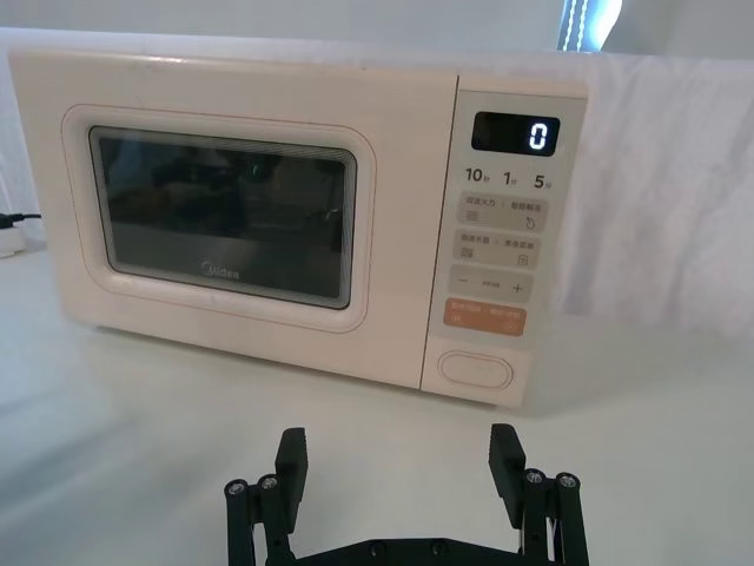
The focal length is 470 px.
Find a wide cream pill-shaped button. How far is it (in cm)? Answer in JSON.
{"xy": [477, 369], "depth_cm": 35.8}
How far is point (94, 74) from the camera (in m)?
0.342
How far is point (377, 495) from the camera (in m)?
0.294
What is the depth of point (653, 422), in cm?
38.4
